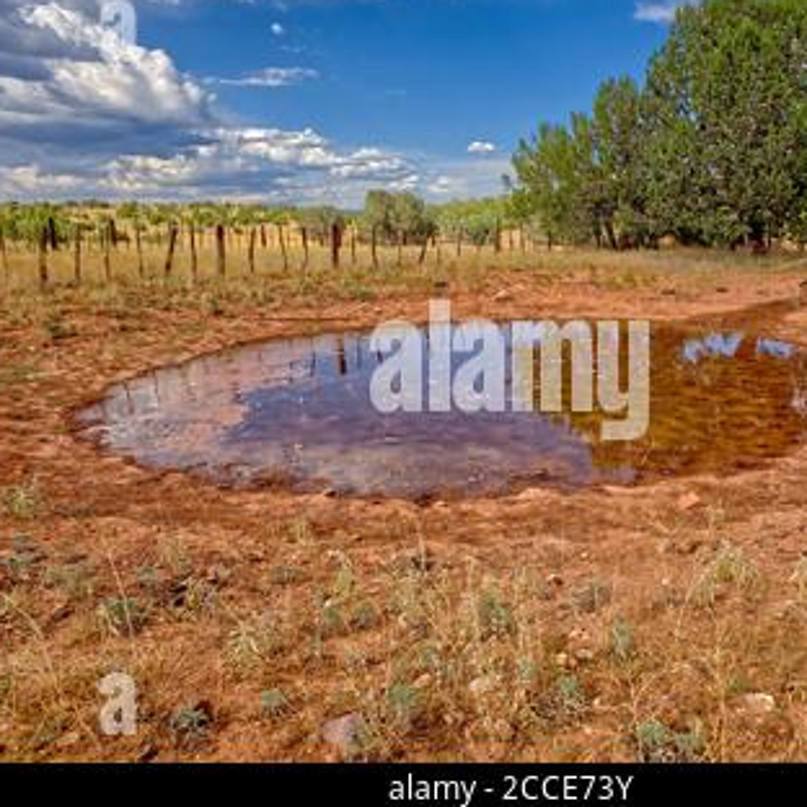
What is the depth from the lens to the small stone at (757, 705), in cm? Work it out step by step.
Edges: (742, 703), (776, 703)
Physical span parallel to the image plane ~ 14.6 cm
Span in the image = 776 - 742 = 34 px
Focal length ~ 720 px
Distance from the camera = focal length * physical span / span in the image = 720 * 14.6 / 34 = 309.2 cm
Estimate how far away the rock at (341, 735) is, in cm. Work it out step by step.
Edges: (349, 713), (349, 759)
Physical span parallel to the image plane ~ 18.9 cm
Span in the image = 759 - 713 = 46 px
Distance from the camera = focal length * physical span / span in the image = 720 * 18.9 / 46 = 295.8 cm
